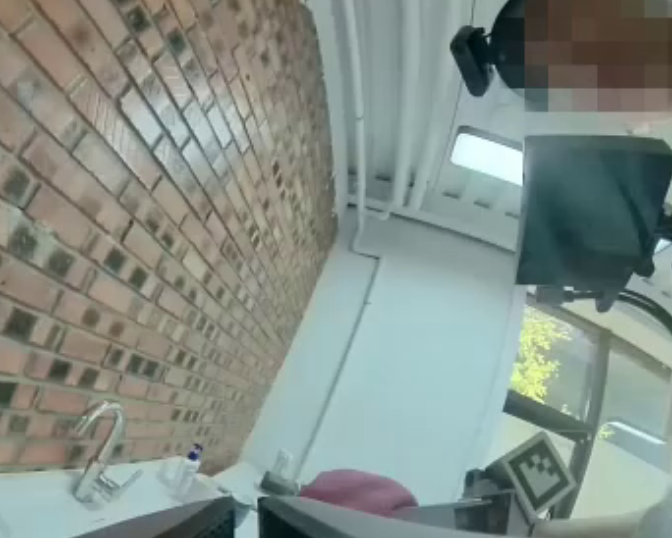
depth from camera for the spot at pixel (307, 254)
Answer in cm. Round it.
170 cm.

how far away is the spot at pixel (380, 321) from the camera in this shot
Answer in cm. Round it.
199 cm.

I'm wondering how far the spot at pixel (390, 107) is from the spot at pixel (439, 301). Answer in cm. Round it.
126 cm.

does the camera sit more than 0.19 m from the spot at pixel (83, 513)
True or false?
True.

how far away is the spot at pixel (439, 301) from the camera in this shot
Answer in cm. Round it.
207 cm.

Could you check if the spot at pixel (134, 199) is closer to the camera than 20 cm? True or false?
False.

